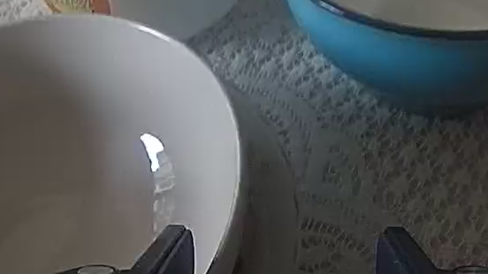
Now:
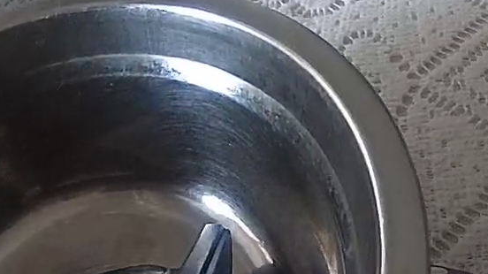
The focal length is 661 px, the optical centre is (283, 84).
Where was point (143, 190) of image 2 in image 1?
out of view
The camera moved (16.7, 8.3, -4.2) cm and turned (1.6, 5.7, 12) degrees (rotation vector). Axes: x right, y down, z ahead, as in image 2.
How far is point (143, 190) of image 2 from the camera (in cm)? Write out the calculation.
Same point in image 1: out of view, so can't triangulate
Depth ~ 17.5 cm
